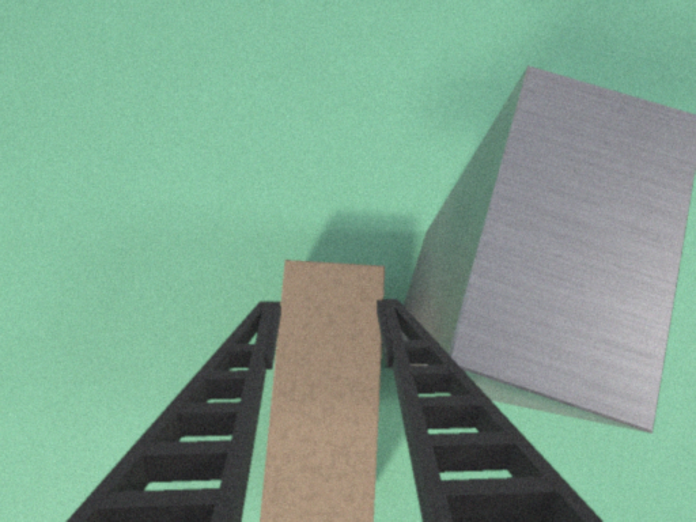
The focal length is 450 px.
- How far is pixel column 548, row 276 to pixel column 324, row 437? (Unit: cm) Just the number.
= 15
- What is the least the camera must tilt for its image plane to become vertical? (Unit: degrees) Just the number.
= 76
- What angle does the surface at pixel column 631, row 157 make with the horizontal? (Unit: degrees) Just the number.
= 0
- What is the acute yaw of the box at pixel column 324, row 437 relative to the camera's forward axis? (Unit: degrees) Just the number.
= 0
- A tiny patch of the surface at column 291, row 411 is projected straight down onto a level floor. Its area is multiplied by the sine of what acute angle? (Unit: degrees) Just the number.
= 90
